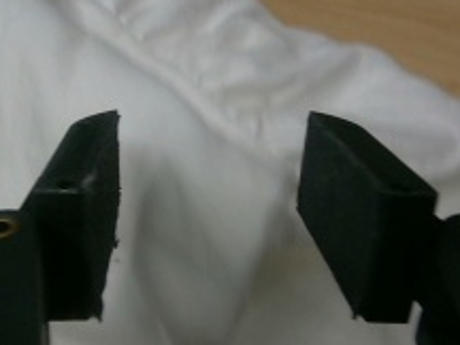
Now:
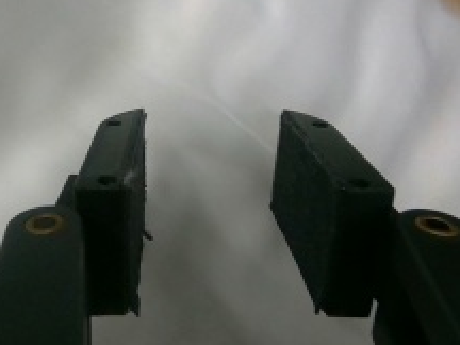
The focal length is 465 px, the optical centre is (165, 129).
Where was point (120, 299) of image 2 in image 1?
on the gripper
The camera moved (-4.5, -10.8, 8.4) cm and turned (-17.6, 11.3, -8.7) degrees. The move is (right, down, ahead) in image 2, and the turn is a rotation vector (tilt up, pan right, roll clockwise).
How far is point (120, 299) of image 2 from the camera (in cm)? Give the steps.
In image 1: it moves with the camera, so can't triangulate
Depth ~ 8.0 cm
